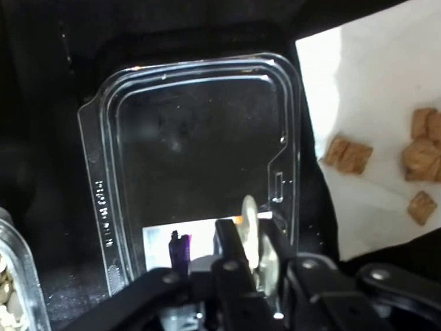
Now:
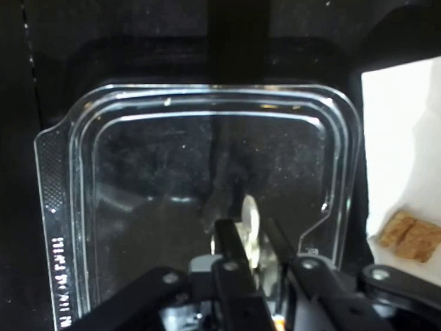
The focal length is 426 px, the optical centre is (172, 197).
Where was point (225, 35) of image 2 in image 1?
[198, 26]
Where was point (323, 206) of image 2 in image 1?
[281, 139]
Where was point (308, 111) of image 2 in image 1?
[261, 72]
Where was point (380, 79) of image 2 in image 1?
[308, 43]
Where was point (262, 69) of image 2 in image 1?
[227, 45]
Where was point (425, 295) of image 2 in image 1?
on the gripper
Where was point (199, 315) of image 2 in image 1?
moved
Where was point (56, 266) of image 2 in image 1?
[99, 202]
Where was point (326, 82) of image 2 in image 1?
[271, 50]
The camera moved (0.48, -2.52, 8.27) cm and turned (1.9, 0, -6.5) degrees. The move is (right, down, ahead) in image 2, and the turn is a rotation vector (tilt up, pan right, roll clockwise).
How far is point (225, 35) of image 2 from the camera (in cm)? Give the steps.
Same point in image 1: (198, 26)
Lens distortion: small
Without the rotation = (198, 26) rotated by (-1.9, 0, 6.5) degrees = (216, 46)
Parallax in y = 46 - 35 = 11 px
Pixels from centre = 46 - 197 = -151 px
Depth = (focal length × move down - pixels from centre × move ahead) / parallax = (426 × (-2.52) - (-151) × 8.27) / 11 = (-1073.52 - (-1248.77)) / 11 = 175.25 / 11 = 15.9 cm
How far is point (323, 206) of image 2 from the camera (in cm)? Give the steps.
Same point in image 1: (281, 139)
Lens distortion: small
Without the rotation = (281, 139) rotated by (-1.9, 0, 6.5) degrees = (286, 166)
Parallax in y = 166 - 206 = -40 px
Pixels from centre = 166 - 197 = -31 px
Depth = (focal length × move down - pixels from centre × move ahead) / parallax = (426 × (-2.52) - (-31) × 8.27) / (-40) = (-1073.52 - (-256.37)) / (-40) = -817.15 / (-40) = 20.4 cm
